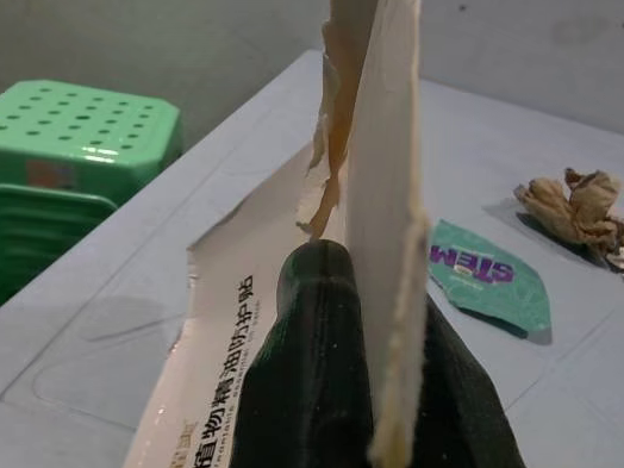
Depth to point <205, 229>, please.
Around 27.5 cm.
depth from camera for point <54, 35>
Around 85.3 cm.
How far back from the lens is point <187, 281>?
Around 23.6 cm.
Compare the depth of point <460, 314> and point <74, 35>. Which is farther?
Point <74, 35>.
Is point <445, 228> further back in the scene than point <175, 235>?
Yes.
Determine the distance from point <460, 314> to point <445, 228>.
Around 8.7 cm.
